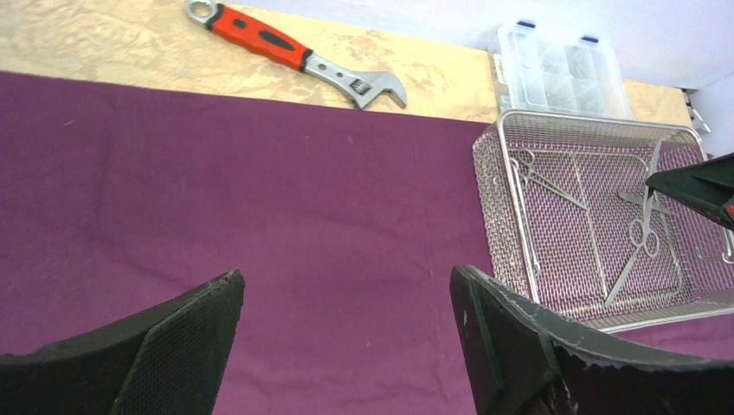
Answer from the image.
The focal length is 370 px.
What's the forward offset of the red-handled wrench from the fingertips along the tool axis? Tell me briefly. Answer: 326 mm more.
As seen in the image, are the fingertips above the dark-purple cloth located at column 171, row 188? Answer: No.
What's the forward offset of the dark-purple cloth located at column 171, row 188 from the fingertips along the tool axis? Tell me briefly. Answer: 161 mm more.
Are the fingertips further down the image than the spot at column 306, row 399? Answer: No.
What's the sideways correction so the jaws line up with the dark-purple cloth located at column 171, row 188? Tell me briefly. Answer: About 175 mm to the left.
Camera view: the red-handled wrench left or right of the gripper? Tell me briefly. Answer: Left, that's it.
